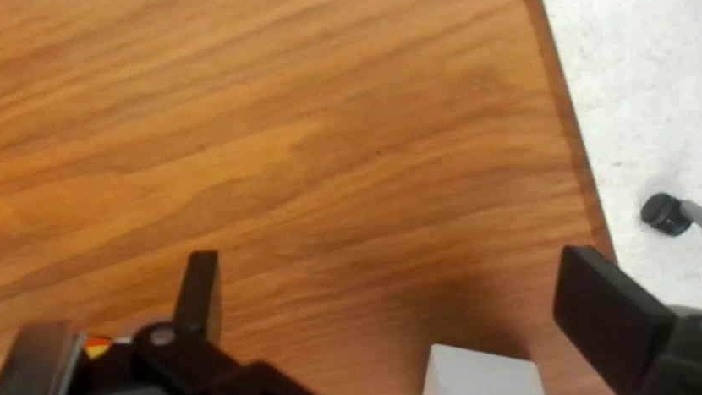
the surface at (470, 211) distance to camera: 0.231m
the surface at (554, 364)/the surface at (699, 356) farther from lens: The surface at (554, 364)
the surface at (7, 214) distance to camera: 0.244m
